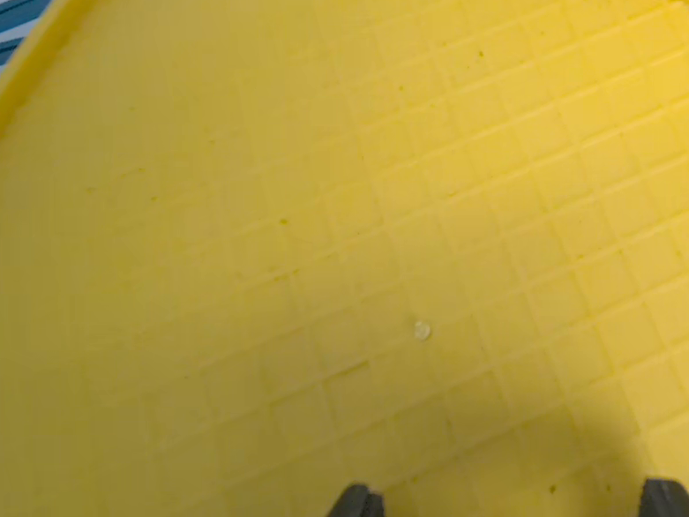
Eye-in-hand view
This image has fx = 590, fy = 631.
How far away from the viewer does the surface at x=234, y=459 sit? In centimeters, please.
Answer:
11.9 cm.
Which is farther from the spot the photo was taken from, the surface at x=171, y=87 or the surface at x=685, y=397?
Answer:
The surface at x=171, y=87.
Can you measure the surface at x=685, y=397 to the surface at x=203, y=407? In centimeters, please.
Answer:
8.6 cm.
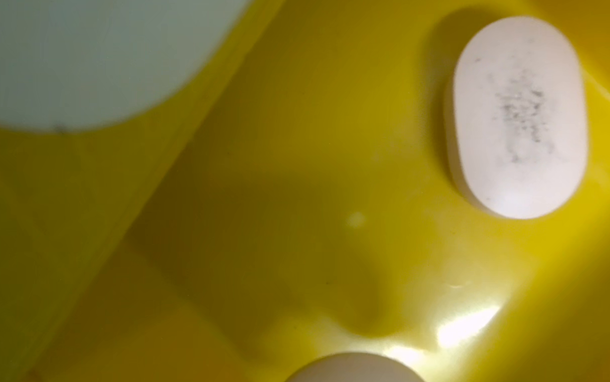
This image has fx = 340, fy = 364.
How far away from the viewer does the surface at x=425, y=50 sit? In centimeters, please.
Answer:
12.9 cm.
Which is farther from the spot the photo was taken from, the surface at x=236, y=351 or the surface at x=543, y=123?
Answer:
The surface at x=236, y=351.
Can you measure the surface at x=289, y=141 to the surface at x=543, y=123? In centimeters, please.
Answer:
9.2 cm.
